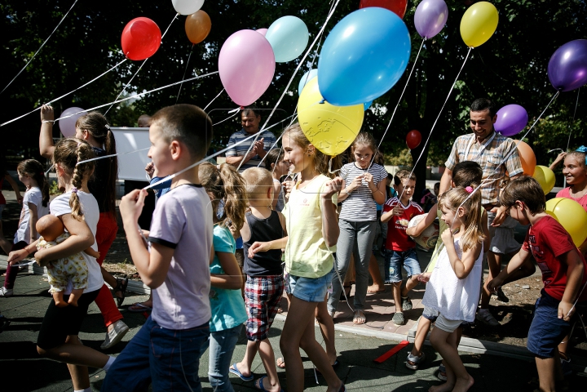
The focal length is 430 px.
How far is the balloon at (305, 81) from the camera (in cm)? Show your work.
Edge pixels: (317, 69), (298, 90)
Actual size ≈ 26.2 cm
Size in pixels = √((317 − 298)² + (90 − 69)²) = 28 px
Depth = focal length × actual size ÷ size in pixels = 430 × 26.2 ÷ 28 = 402.4 cm
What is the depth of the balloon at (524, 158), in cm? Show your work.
Edge pixels: (522, 141), (532, 175)
Actual size ≈ 35.5 cm
Size in pixels = √((532 − 522)² + (175 − 141)²) = 35 px
Depth = focal length × actual size ÷ size in pixels = 430 × 35.5 ÷ 35 = 436.1 cm
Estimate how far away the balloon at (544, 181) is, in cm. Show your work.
Edge pixels: (535, 166), (551, 189)
Actual size ≈ 30.6 cm
Size in pixels = √((551 − 535)² + (189 − 166)²) = 28 px
Depth = focal length × actual size ÷ size in pixels = 430 × 30.6 ÷ 28 = 469.9 cm
